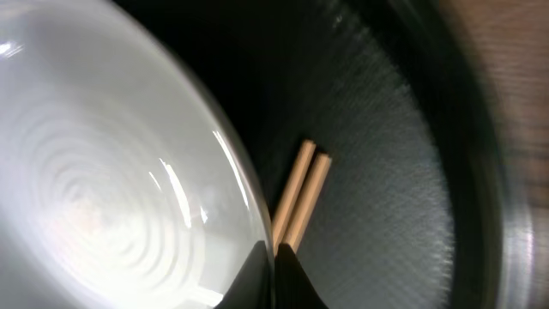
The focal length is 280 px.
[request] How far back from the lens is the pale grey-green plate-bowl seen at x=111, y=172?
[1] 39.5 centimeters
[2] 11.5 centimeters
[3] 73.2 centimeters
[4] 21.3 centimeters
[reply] 2
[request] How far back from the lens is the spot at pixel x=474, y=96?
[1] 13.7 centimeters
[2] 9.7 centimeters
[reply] 2
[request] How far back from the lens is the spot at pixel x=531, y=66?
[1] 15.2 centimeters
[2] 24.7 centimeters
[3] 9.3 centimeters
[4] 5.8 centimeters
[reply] 3
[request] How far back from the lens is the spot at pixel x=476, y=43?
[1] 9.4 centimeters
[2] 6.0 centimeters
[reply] 1
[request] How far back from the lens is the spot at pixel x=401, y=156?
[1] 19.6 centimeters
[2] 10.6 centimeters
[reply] 2
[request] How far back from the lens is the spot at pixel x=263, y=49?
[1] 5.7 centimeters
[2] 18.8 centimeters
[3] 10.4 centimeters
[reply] 3
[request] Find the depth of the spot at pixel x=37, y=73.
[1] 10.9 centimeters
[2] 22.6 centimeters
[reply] 1
